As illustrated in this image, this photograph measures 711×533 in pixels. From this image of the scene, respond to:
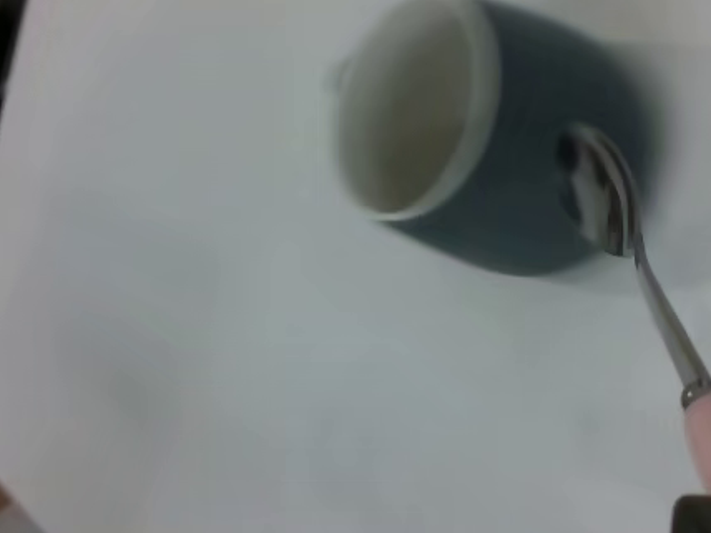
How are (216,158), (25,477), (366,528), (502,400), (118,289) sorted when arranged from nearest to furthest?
(502,400) → (366,528) → (216,158) → (118,289) → (25,477)

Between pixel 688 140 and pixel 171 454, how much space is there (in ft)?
1.17

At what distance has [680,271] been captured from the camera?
345 mm

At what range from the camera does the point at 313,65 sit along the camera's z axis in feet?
1.75

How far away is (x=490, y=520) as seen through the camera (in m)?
0.39

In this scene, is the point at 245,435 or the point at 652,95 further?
the point at 245,435

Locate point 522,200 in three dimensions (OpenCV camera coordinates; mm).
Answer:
(54, -22, 327)

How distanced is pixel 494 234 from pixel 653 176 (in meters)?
0.07

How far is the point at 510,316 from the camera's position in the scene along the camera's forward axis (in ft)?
1.32

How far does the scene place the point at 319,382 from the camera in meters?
0.49

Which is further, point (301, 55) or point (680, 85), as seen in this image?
point (301, 55)

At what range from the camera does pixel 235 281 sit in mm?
560

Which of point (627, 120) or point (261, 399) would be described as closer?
point (627, 120)

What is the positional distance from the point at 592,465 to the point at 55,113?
1.863 ft

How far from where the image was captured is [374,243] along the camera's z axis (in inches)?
18.64

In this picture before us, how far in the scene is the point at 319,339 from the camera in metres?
0.49

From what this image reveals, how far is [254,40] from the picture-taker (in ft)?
1.91

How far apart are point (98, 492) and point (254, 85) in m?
0.28

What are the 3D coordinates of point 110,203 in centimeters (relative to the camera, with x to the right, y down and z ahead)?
(-16.6, -4.3, 69.6)

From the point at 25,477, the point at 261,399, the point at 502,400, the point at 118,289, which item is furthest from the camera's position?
the point at 25,477

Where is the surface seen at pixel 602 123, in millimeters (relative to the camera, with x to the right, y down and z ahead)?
(83, -48, 342)

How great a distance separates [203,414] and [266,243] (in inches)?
4.12

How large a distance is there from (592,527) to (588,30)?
18.8cm
